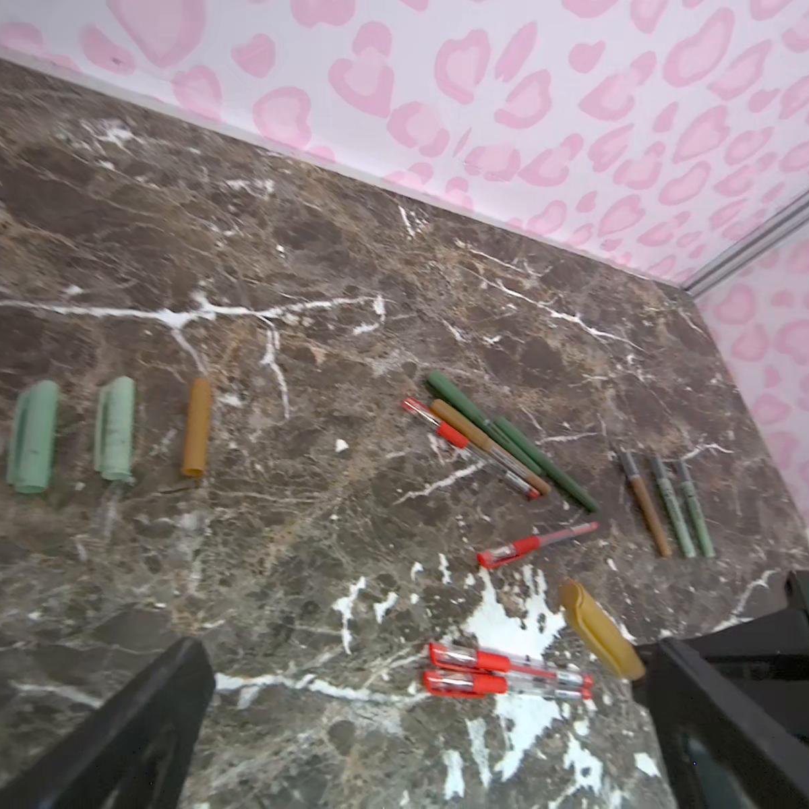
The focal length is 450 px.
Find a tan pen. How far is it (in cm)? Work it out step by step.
Position in the image: (442, 408)
Edges: (433, 401), (547, 493)
Size in pixels = √((547 − 433)² + (493 − 401)²) = 146 px
True size ≈ 13.7 cm
Depth = focal length × true size / size in pixels = 450 × 13.7 / 146 = 42.2 cm
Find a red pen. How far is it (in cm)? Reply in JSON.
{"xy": [501, 554], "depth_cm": 36.7}
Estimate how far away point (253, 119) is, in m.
0.449
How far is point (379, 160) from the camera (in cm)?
51.9
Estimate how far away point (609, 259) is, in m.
0.771
